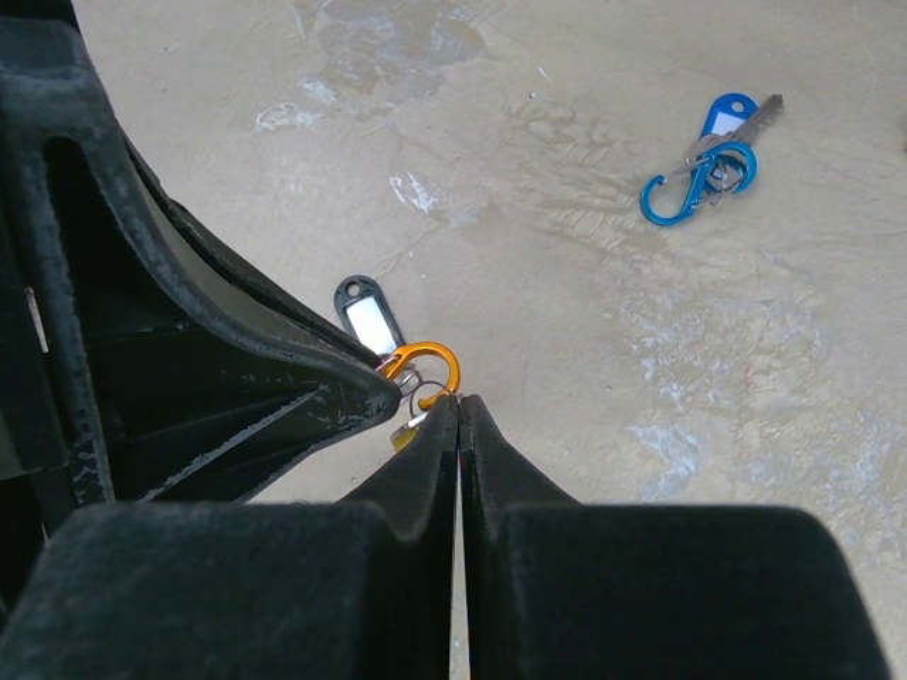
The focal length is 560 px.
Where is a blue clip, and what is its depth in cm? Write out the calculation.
Location: (739, 152)
Opposite edges: (642, 212), (754, 155)
Size in the image = √((754 - 642)² + (212 - 155)²) = 126 px
Physical size ≈ 5.2 cm
Depth = focal length · physical size / size in the image = 560 · 5.2 / 126 = 23.1 cm
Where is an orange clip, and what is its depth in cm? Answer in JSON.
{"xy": [404, 353], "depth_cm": 17.3}
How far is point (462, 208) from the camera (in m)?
0.254
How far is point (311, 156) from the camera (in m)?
0.263
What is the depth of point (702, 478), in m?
0.231
